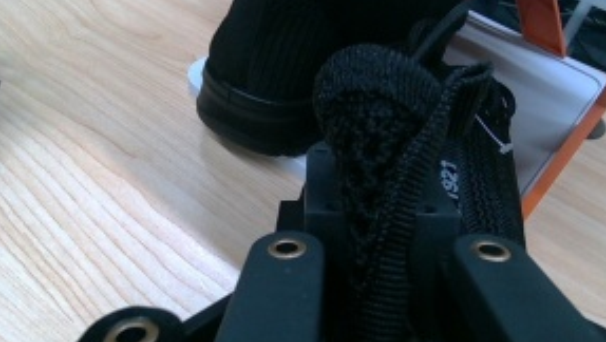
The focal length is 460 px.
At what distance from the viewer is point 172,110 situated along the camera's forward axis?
0.316 metres

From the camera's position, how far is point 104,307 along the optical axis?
22.4 cm

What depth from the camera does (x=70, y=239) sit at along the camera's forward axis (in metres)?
0.246

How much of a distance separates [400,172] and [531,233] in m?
0.222

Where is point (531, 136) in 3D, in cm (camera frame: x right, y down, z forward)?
(16.1, -2.5, 31.4)

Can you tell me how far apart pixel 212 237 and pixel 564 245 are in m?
0.205

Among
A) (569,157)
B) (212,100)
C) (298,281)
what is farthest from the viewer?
(212,100)

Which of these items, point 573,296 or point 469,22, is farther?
point 469,22

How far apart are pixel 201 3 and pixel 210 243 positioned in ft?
0.829

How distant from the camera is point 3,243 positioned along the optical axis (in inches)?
9.52

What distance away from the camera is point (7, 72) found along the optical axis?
13.01 inches

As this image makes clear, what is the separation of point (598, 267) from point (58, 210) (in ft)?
1.007

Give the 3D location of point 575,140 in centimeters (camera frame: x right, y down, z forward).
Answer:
(13.7, -1.5, 22.3)

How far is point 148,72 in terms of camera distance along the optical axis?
34.1 cm

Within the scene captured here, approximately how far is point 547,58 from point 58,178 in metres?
0.378

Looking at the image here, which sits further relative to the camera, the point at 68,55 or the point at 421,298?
the point at 68,55

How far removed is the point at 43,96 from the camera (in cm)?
31.7

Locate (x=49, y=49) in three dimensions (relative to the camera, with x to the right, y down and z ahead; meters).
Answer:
(-0.190, -0.091, 0.351)

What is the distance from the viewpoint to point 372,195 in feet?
0.284

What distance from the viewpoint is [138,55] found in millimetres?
354

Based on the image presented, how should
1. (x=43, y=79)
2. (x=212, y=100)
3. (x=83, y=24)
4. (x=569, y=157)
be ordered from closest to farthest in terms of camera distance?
(x=569, y=157) → (x=212, y=100) → (x=43, y=79) → (x=83, y=24)

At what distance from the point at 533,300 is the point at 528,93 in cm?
32.8

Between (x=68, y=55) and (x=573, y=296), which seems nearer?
(x=573, y=296)
